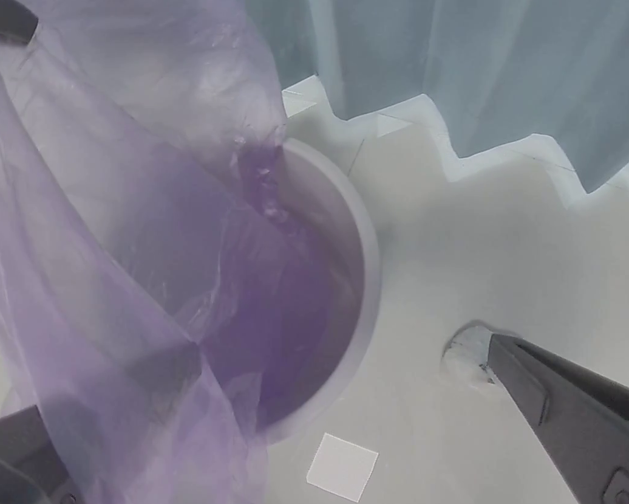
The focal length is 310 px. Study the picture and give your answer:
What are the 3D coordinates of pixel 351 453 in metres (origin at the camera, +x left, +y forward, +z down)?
(-0.040, 0.364, 0.253)

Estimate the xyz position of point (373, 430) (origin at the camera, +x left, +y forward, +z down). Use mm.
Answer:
(-68, 367, 224)

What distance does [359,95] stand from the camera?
40.4 cm

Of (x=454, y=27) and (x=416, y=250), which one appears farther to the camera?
(x=416, y=250)

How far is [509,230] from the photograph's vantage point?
1.305ft

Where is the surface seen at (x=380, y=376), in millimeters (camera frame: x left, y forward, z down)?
(-81, 385, 158)

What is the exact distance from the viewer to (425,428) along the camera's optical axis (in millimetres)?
354

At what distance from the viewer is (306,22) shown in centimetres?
39.0

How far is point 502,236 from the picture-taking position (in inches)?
15.67

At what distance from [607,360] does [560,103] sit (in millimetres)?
352

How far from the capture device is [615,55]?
204 mm

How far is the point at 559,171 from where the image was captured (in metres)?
0.400

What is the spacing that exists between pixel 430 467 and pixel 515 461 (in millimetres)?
107

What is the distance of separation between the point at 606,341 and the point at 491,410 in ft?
0.614

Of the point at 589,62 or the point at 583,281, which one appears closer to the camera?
the point at 589,62

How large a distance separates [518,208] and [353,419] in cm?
37.1

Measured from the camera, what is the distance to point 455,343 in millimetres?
371

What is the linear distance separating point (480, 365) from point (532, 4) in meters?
0.388

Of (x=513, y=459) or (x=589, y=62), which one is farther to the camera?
(x=513, y=459)

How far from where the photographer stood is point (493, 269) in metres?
0.389

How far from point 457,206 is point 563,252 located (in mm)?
173
